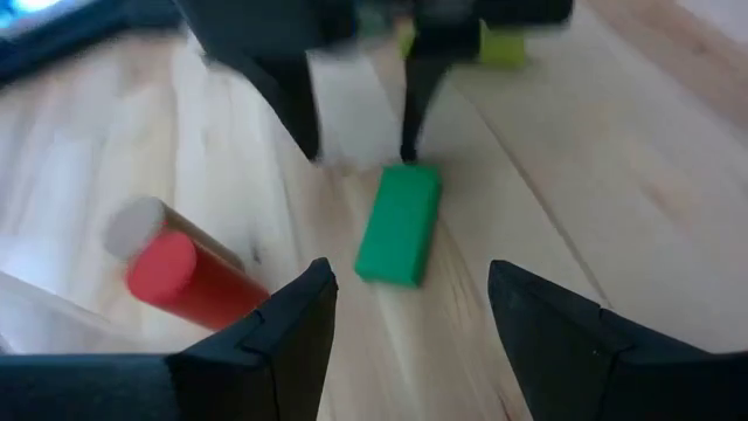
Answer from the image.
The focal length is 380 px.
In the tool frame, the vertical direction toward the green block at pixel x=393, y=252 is down.
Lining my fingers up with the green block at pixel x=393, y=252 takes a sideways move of 0.3 cm left.
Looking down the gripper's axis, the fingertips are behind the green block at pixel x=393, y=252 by 6.1 cm.
